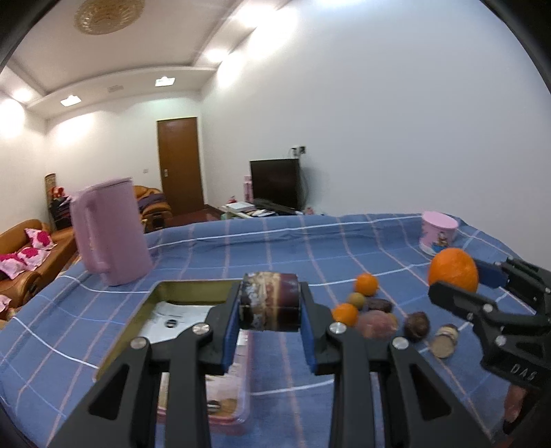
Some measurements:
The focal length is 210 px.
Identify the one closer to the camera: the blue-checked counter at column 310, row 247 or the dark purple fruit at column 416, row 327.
The dark purple fruit.
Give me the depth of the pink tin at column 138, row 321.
220 millimeters.
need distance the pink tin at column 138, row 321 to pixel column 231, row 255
259 millimeters.
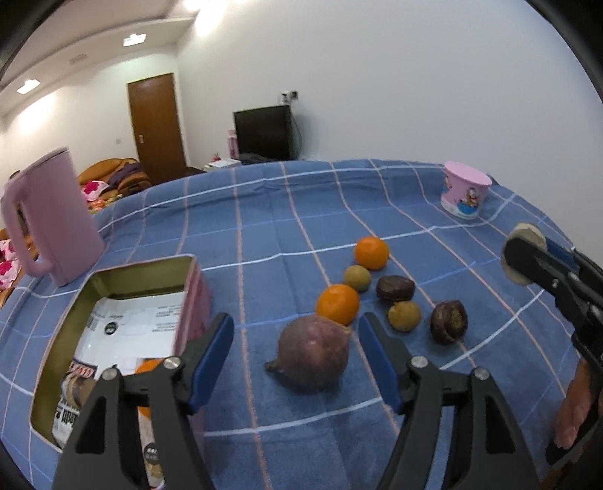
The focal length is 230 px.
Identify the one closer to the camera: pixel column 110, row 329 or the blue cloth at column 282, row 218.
Pixel column 110, row 329.
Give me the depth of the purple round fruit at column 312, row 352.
119 millimeters.
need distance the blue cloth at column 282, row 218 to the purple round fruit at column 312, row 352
260 millimeters.
